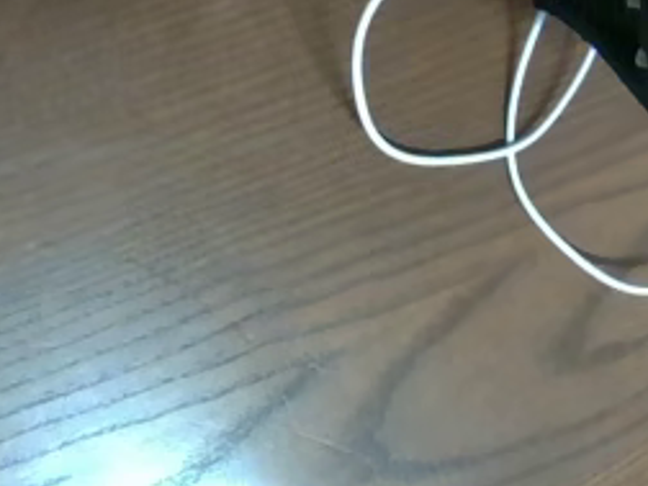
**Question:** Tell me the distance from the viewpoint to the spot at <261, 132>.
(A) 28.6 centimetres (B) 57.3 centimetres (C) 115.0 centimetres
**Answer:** (A)

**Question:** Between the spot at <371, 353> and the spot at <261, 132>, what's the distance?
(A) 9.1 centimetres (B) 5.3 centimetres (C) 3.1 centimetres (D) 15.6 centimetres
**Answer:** (A)

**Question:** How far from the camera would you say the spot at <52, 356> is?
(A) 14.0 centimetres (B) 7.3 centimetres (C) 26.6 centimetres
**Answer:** (C)

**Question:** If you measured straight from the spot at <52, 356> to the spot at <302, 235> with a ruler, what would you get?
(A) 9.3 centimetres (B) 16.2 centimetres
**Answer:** (A)

